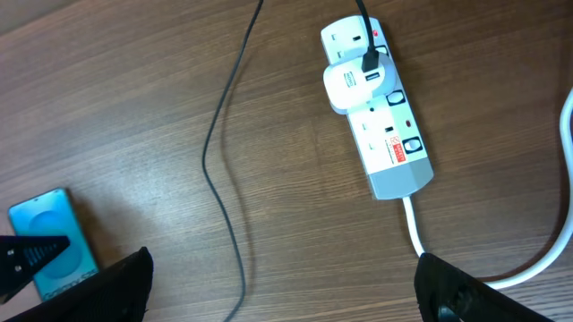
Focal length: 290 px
does the phone at pixel [42, 216] fall within 30 centimeters of gripper tips
Write 1 for yes and 0 for no.
0

